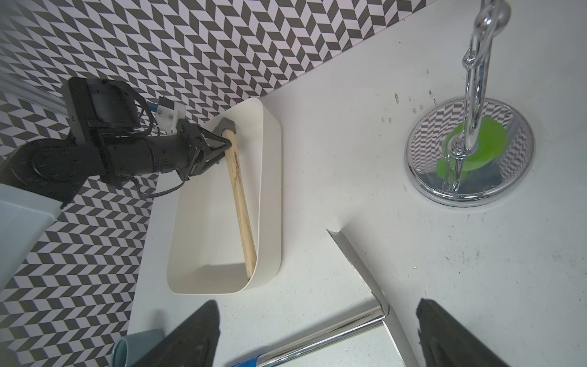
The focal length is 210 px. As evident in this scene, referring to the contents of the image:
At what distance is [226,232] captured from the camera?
459 mm

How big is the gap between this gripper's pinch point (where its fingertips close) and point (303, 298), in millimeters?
268

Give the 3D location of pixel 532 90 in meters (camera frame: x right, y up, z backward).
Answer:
(0.297, 0.116, -0.261)

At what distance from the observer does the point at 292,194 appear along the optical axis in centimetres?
40.2

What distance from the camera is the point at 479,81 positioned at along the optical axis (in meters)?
0.16

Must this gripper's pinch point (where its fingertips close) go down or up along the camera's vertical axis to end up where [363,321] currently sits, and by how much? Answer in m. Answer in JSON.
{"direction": "down", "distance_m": 0.121}

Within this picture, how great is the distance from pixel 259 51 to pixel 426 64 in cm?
34.1

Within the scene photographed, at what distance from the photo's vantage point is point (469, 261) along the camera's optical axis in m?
0.25

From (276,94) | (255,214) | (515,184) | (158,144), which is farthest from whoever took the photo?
(276,94)

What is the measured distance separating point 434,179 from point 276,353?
1.107ft

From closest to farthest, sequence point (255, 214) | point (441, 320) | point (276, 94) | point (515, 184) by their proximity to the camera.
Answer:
point (441, 320), point (515, 184), point (255, 214), point (276, 94)

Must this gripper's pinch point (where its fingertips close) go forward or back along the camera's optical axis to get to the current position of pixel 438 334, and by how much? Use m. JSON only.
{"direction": "back", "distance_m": 0.019}

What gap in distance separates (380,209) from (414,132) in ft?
0.38

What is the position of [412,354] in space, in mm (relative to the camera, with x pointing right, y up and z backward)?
(139, -191, -251)

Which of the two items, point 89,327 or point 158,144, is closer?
point 158,144

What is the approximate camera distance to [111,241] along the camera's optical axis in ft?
2.05

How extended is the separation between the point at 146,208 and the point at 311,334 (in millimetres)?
701

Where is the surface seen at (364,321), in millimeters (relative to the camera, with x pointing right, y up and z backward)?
(90, -171, -281)

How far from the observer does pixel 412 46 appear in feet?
1.18

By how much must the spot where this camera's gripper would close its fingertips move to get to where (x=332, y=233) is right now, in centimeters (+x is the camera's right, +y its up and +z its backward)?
(4.8, -1.7, -23.0)

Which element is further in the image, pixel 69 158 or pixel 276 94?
pixel 276 94

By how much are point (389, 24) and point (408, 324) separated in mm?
495

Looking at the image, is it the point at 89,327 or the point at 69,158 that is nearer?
the point at 69,158

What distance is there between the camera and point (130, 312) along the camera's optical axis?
0.62 m

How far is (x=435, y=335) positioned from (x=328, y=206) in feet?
0.92

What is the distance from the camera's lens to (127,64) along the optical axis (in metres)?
0.48

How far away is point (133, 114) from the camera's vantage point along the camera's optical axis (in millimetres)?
320
